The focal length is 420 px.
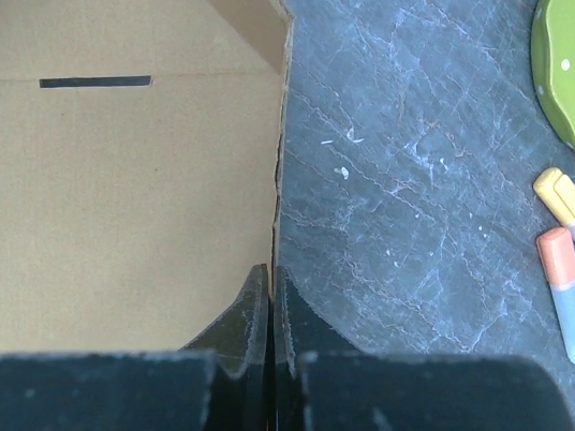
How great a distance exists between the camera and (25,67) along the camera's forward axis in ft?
0.71

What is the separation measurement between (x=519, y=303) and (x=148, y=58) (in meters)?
0.32

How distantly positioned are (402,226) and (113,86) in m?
0.20

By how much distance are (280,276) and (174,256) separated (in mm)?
124

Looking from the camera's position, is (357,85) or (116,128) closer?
(116,128)

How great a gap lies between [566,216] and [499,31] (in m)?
0.14

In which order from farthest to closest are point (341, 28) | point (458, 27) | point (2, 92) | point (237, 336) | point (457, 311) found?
point (457, 311), point (458, 27), point (341, 28), point (2, 92), point (237, 336)

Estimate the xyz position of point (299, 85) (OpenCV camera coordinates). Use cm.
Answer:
(0.8, -8.1, 26.1)

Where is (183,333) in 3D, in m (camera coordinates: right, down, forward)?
(-0.059, 0.067, 0.236)

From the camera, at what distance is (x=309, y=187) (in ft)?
0.89

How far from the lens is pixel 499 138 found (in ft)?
1.01

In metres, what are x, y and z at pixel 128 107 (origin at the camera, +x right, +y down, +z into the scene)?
(-0.088, -0.059, 0.228)

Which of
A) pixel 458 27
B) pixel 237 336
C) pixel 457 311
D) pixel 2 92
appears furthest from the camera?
pixel 457 311

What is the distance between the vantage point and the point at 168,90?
0.758ft

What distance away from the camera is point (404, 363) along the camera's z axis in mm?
34

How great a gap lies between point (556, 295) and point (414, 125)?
179 millimetres

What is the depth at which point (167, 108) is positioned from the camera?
23.2cm

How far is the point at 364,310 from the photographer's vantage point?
29.0 centimetres

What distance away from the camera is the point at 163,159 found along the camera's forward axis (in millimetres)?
235

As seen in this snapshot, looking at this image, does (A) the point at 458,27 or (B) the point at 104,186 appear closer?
(B) the point at 104,186

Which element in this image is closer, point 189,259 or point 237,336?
point 237,336

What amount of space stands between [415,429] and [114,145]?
230 mm

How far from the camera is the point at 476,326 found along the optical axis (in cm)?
32.0
